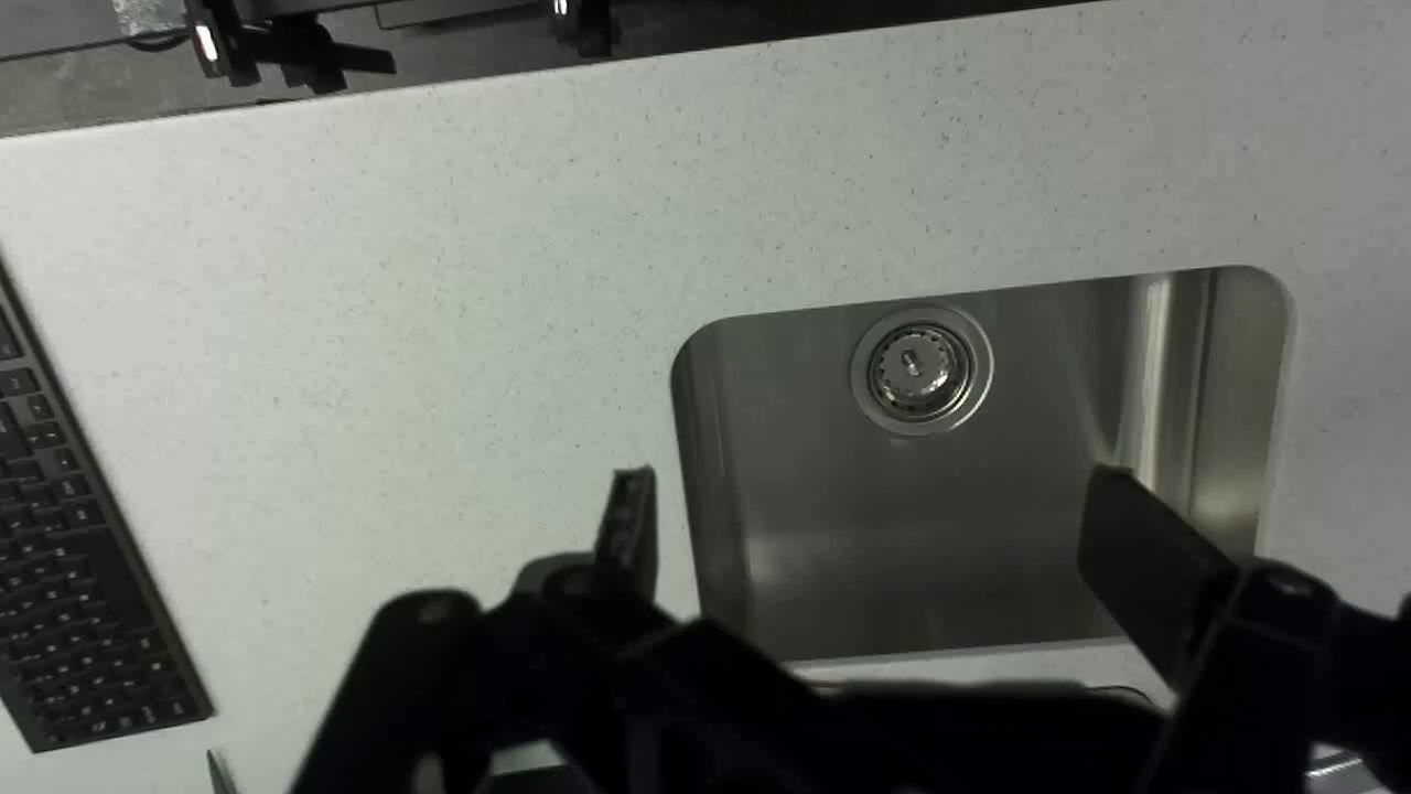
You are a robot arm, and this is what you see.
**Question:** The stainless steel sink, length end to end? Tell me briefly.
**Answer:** At its longest, the stainless steel sink measures roughly 376 mm.

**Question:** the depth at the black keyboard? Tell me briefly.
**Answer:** The black keyboard appears at a camera distance of 576 mm.

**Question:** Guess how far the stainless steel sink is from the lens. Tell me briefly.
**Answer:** Looking through the camera, the stainless steel sink is about 530 mm away.

